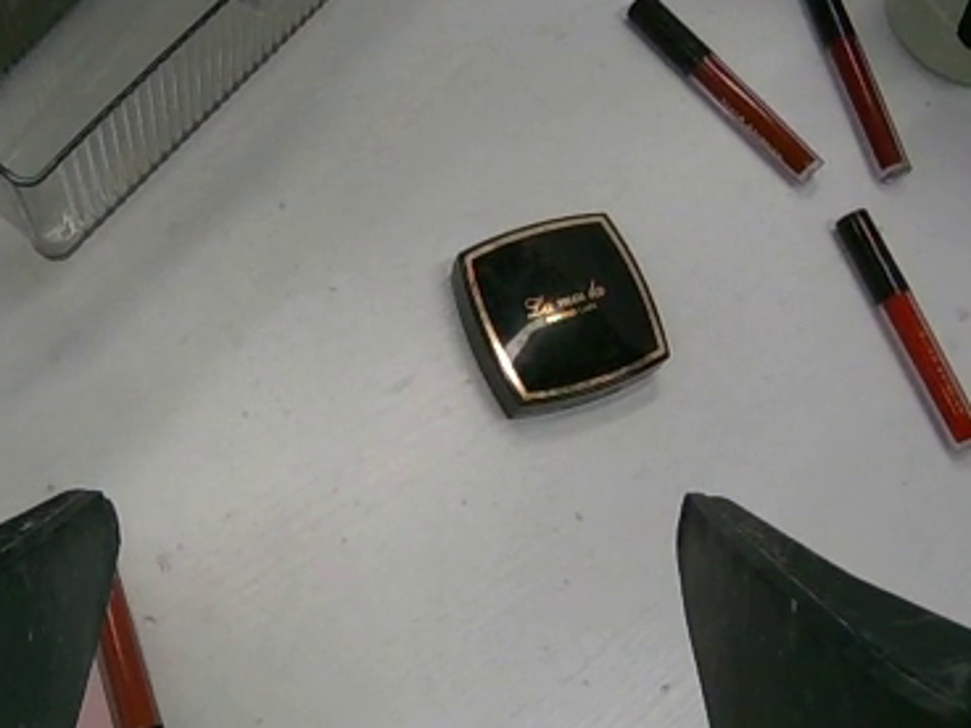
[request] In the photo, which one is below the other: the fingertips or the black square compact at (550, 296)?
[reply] the fingertips
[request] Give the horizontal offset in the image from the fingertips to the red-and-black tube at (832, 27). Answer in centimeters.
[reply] right by 17.8 cm
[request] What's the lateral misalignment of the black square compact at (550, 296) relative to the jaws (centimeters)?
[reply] right by 4.8 cm
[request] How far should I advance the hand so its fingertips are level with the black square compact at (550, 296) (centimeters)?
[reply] approx. 18.5 cm
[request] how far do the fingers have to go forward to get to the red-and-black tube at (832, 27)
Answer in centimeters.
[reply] approx. 32.7 cm
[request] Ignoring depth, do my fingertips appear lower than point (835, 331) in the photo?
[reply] yes
